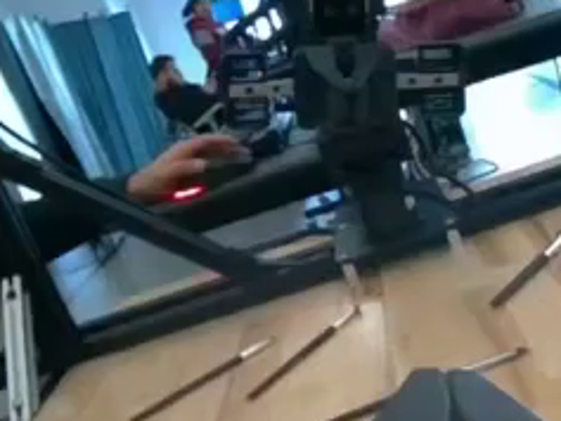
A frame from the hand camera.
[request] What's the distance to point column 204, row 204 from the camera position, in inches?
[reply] 44.3
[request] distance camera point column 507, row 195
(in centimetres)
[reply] 76.1
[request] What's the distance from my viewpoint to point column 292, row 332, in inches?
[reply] 26.4
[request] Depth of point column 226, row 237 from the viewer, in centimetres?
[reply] 113.9
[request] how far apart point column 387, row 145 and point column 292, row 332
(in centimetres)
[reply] 20.0
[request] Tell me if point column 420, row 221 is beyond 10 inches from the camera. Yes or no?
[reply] Yes
